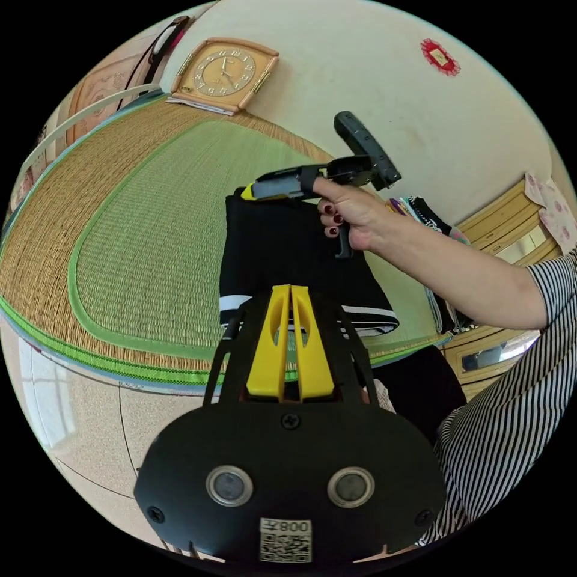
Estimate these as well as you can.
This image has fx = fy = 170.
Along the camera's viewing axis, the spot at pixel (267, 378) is 6.5 centimetres out.
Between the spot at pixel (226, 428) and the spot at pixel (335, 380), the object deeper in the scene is the spot at pixel (335, 380).
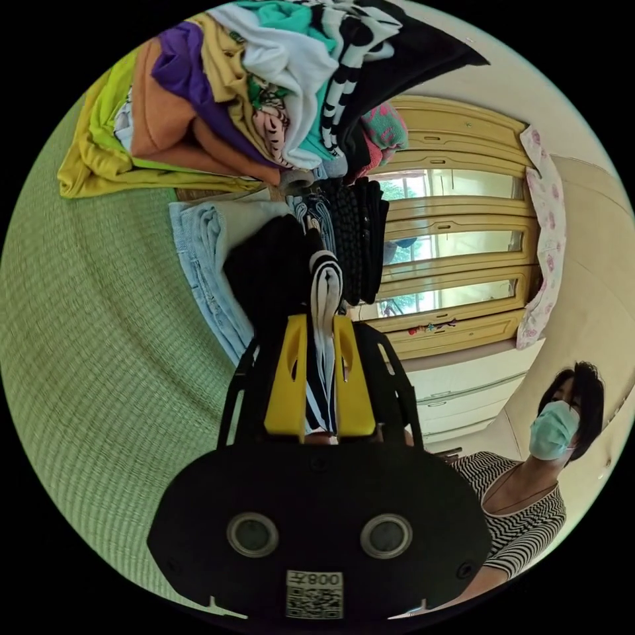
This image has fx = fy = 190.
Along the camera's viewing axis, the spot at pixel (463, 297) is 123.9 centimetres out.
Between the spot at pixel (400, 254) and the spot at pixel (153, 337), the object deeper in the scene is the spot at pixel (400, 254).
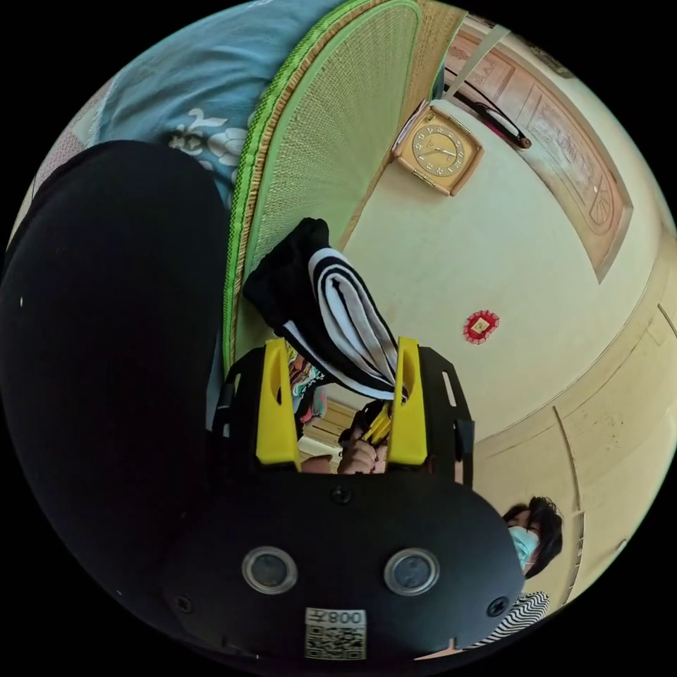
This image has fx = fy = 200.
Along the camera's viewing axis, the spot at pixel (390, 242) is 117.2 centimetres out.
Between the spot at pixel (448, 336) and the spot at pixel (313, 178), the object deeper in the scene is the spot at pixel (448, 336).
